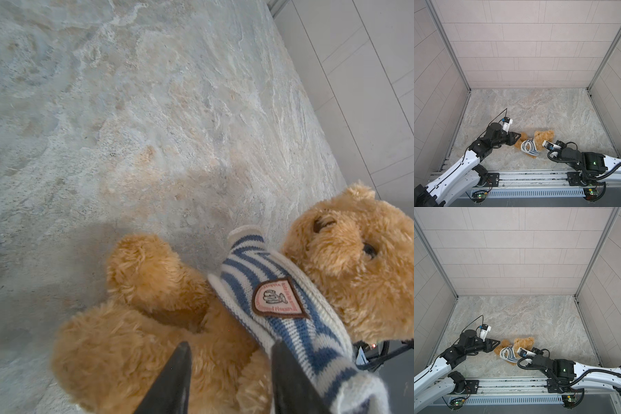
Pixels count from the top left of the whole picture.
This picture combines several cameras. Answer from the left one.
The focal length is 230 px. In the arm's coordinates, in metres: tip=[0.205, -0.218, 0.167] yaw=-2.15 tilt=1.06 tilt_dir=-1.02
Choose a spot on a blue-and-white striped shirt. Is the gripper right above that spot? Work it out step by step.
Blue-and-white striped shirt: pixel (287, 323)
Where the gripper would land: (154, 348)
Offset right in the image ≈ 0.066 m
Offset up in the image ≈ 0.014 m
Image right, in the arm's axes = (cos(yaw), sin(yaw)) = (cos(-2.15), sin(-2.15)) = (-0.547, -0.837)
Image up, in the arm's axes = (-sin(yaw), cos(yaw)) = (0.837, -0.547)
Move = offset right × image right + offset up × image up = 0.066 × (-0.547, -0.837) + 0.014 × (0.837, -0.547) = (-0.024, -0.063) m
Target = tip + move = (0.205, -0.218) + (-0.024, -0.063) = (0.181, -0.281) m
Length of the move = √((-0.024)² + (-0.063)²) = 0.067 m
Lined up (within 0.02 m)? 0.067 ≥ 0.02, so no
